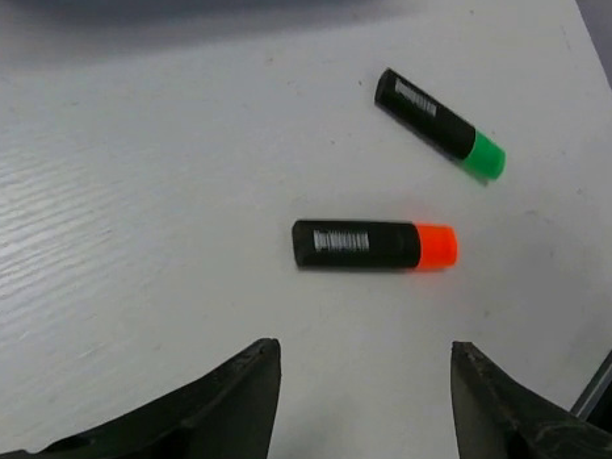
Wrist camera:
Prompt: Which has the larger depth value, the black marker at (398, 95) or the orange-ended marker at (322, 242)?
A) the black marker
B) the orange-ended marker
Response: A)

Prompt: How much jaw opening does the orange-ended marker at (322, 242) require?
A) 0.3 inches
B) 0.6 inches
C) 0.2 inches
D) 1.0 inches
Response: D)

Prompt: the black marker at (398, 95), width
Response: 0.9 inches

